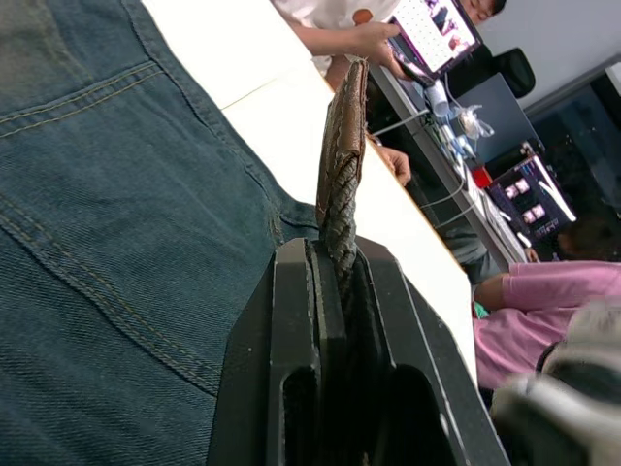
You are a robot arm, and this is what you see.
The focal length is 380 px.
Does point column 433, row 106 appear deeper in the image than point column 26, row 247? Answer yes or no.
Yes
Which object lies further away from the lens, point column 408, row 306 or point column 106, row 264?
point column 106, row 264
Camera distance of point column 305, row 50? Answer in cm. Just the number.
51.9
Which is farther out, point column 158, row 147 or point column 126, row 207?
point column 158, row 147
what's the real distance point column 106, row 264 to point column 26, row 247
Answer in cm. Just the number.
3.0
